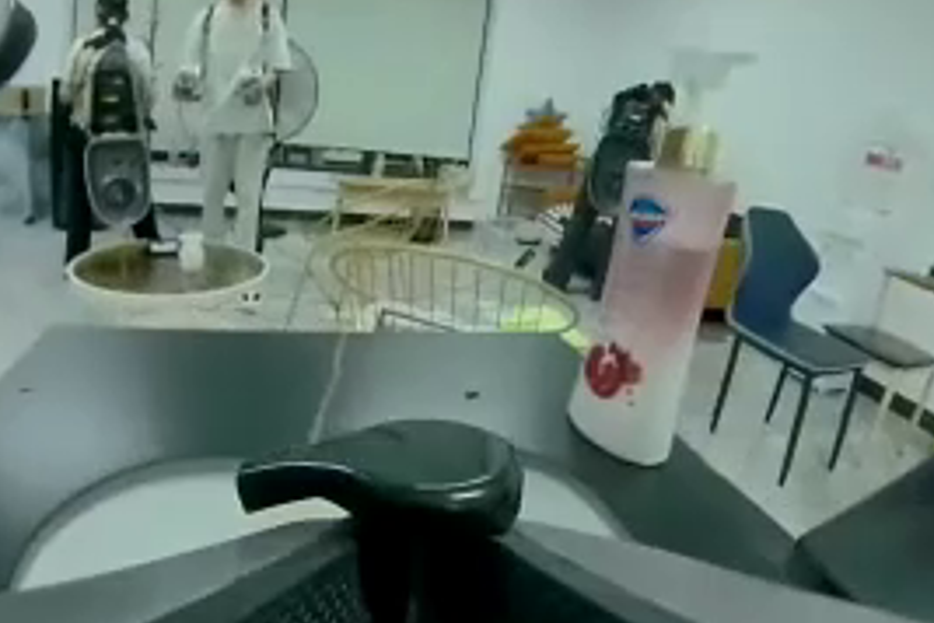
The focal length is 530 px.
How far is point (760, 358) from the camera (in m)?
2.445
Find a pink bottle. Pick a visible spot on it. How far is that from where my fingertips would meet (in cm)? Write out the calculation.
Where the fingertips would meet: at (395, 513), depth ≈ 10.7 cm
Pink bottle: at (659, 302), depth ≈ 30.5 cm
Ahead = object depth - fingertip depth = 30.5 - 10.7 = 19.8 cm
Right of the fingertips ≈ 14.7 cm
Down from the fingertips ≈ -3.0 cm
Distance = √(ahead² + right² + down²) = √(19.8² + 14.7² + (-3.0)²) = 24.8 cm
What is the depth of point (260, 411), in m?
0.345
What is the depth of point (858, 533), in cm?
10.2
